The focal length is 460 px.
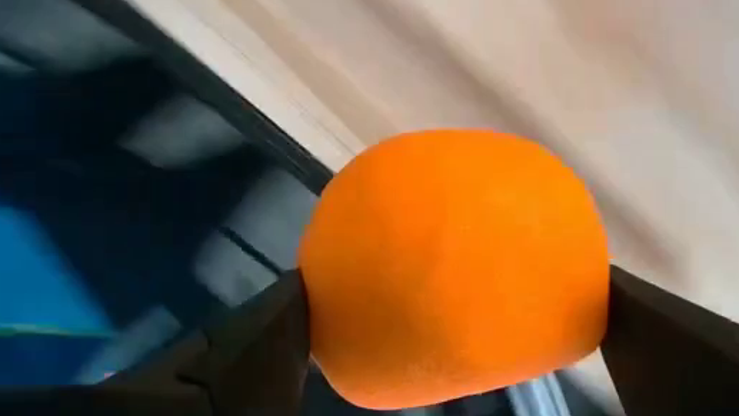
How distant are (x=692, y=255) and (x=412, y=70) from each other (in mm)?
135

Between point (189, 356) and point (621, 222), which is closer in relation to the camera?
point (189, 356)

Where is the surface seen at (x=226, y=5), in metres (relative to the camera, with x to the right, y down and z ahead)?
(-0.064, -0.092, 0.215)

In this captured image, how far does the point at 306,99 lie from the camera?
0.22 metres

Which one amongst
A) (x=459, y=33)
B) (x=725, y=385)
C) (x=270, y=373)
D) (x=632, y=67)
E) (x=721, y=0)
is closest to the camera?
(x=725, y=385)

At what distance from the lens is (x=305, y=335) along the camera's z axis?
99 millimetres

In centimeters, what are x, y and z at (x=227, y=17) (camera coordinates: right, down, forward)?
(-6.5, -8.8, 21.9)

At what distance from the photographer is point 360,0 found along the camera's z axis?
18.2 centimetres

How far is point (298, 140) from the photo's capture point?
24.4 centimetres

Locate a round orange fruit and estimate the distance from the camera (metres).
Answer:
(459, 265), 0.084 metres

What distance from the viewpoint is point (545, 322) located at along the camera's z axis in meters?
0.08

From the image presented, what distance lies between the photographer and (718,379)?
6.1cm

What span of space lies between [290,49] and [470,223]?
0.513 feet

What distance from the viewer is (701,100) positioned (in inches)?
5.57

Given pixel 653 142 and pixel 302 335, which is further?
pixel 653 142

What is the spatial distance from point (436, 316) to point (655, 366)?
3.9 cm

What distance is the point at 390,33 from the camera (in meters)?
0.18

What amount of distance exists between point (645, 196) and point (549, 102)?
5.2cm
